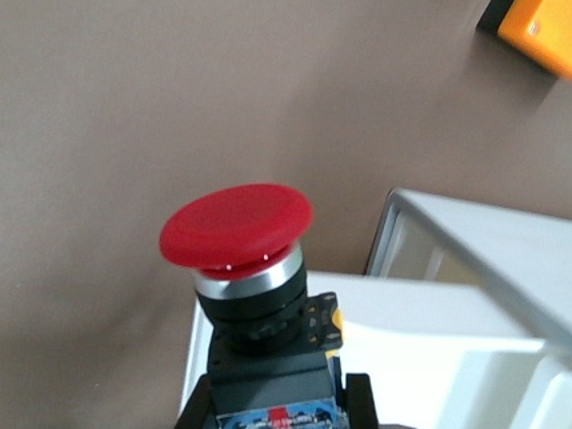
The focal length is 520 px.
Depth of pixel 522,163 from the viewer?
about 0.436 m

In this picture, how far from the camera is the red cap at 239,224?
about 0.131 m

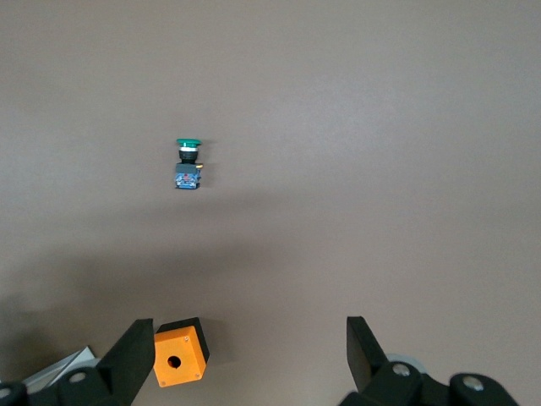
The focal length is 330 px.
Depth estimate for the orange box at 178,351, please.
about 0.519 m

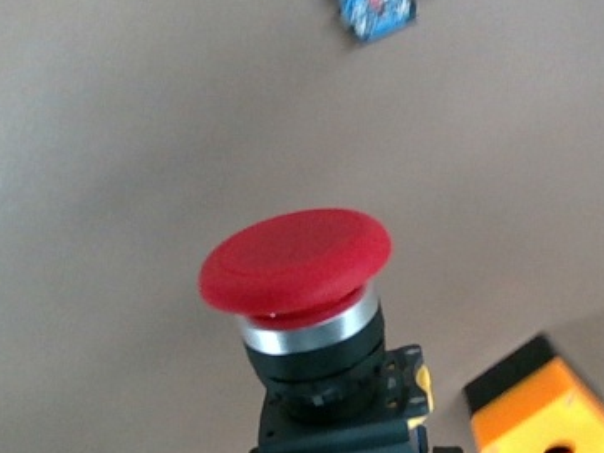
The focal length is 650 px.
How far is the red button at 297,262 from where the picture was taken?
about 0.130 m

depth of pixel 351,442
about 0.135 m

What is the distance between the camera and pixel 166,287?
about 0.421 m

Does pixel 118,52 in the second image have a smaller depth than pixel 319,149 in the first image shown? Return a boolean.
false

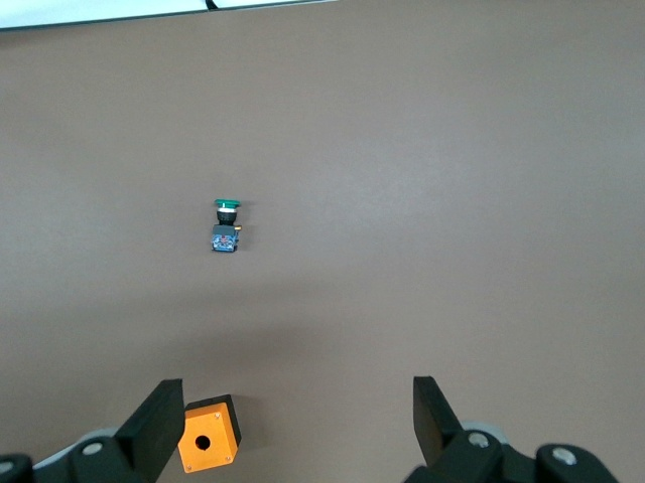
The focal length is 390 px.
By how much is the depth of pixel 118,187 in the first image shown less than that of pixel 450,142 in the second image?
0.138 m

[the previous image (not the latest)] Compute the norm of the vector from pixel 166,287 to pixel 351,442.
about 0.301 m

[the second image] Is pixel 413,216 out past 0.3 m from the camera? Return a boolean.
true

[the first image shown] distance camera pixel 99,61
about 0.350 m

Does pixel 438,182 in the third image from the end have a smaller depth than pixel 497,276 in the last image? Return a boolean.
true

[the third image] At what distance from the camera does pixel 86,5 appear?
about 0.348 m

